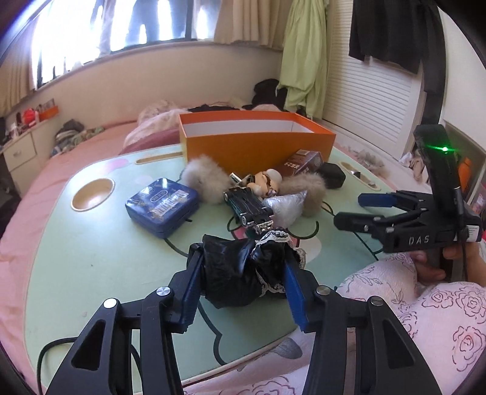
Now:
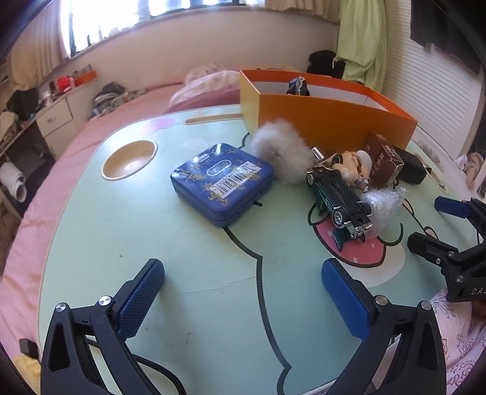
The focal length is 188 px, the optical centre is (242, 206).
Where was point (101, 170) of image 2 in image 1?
[71, 204]
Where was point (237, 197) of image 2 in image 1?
[170, 215]
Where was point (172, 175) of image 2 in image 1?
[126, 204]
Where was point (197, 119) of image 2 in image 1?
[146, 159]
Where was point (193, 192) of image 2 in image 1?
[141, 214]
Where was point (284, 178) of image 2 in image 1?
[208, 200]
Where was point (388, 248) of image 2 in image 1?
[301, 241]
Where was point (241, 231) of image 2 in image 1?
[176, 240]
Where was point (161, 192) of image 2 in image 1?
[119, 218]
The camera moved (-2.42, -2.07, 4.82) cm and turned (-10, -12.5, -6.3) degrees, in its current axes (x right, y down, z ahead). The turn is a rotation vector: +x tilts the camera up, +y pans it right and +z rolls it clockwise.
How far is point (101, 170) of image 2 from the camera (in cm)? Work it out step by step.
Match in image 1: (71, 204)
Lens distortion: too large to triangulate
Depth ~ 17.8 cm
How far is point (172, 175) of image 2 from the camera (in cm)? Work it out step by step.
Match in image 1: (126, 204)
Lens distortion: too large to triangulate
Depth ~ 13.6 cm
